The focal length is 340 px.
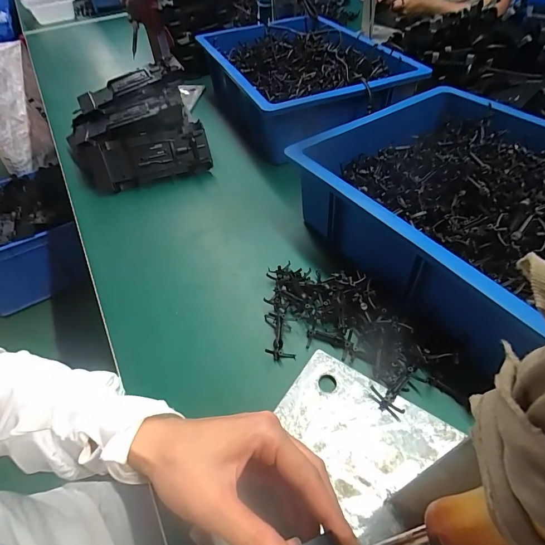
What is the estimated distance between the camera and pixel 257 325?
402 millimetres

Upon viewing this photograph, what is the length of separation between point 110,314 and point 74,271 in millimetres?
1218

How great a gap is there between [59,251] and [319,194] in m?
1.31

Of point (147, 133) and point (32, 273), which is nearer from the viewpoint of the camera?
point (147, 133)

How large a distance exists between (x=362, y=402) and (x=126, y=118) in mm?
576

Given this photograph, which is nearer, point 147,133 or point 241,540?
point 241,540

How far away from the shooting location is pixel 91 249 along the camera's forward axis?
0.49 metres

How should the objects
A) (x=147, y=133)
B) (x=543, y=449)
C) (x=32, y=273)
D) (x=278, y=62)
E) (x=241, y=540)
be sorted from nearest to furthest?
(x=543, y=449)
(x=241, y=540)
(x=147, y=133)
(x=278, y=62)
(x=32, y=273)

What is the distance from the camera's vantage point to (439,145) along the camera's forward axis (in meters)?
0.49

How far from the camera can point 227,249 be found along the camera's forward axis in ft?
1.58

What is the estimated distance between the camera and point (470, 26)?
27.85 inches

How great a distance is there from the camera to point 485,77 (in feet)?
2.19

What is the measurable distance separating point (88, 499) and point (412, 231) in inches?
18.81

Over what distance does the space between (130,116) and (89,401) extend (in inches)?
19.78

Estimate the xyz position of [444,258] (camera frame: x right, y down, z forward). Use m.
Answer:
(0.153, -0.012, 0.304)

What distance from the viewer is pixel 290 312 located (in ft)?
1.33

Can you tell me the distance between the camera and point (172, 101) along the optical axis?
1.949 ft

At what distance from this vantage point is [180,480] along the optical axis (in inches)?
8.37

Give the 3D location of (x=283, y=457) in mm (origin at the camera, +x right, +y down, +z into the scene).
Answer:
(8, 123, 229)

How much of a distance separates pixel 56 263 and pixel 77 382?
1.32 metres

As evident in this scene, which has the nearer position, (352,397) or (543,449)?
(543,449)

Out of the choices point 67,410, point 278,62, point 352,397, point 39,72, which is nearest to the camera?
point 67,410

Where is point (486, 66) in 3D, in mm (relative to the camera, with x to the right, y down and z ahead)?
(420, -405, 675)
